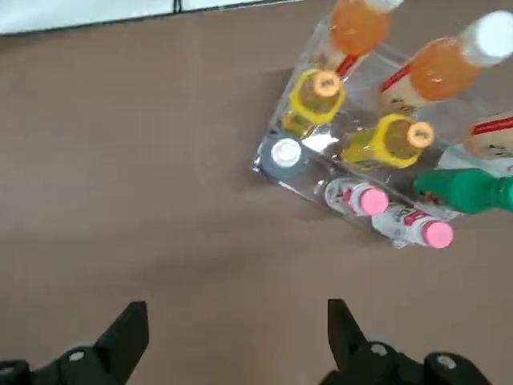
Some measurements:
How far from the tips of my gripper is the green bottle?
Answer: 40.0 centimeters
